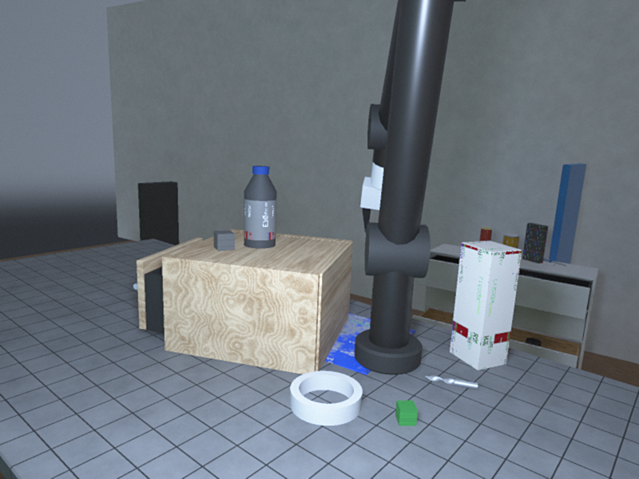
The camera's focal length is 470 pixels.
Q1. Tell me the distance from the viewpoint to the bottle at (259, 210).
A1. 81.8 cm

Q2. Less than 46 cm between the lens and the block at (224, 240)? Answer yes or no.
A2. no

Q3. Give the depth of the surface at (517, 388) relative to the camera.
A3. 71.6 cm

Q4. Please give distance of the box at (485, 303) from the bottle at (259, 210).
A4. 40.4 cm

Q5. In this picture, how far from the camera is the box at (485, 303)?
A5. 74.4 cm

